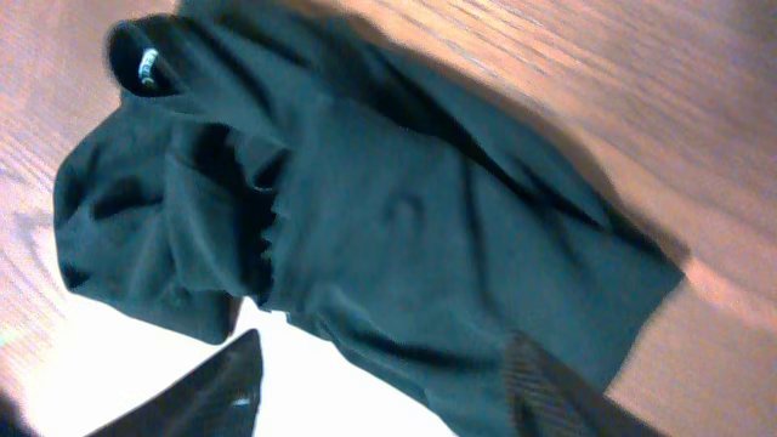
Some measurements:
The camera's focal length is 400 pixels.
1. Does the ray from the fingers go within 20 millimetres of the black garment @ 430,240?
no
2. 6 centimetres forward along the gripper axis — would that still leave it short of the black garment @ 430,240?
yes
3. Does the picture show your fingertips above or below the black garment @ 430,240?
below
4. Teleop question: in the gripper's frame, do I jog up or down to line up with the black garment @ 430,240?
down
